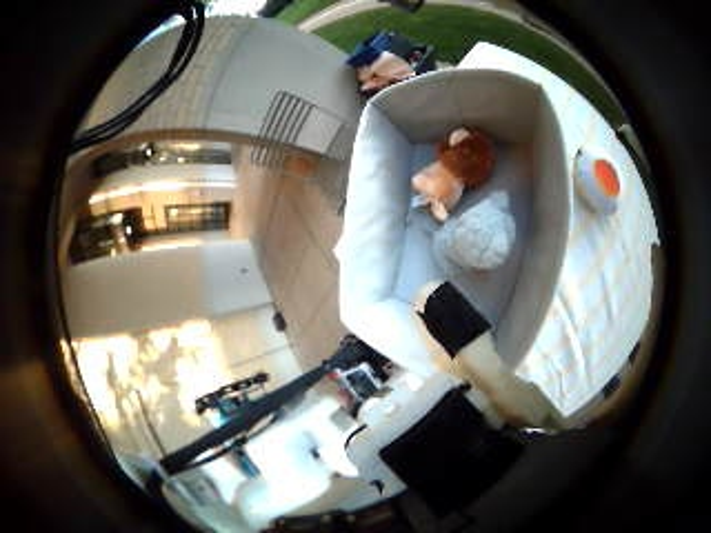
(1) So how far is the white box seen at 378,223 from point 354,389 (mm)?
Solution: 684 mm
(2) So how far is point 238,294 from the container seen at 378,200 (mm)?
Solution: 3515 mm
(3) So how far is point 469,138 from point 414,340 (mm)?
Solution: 296 mm
(4) So how far is point 463,123 from point 498,174 (mm)?
Solution: 97 mm
(5) Does point 354,389 appear closer to the camera than the white box seen at 378,223 in this picture? Yes or no?
Solution: No
(6) How far off is the container seen at 378,200 from whoever took this picture (mm)?
Solution: 249 mm
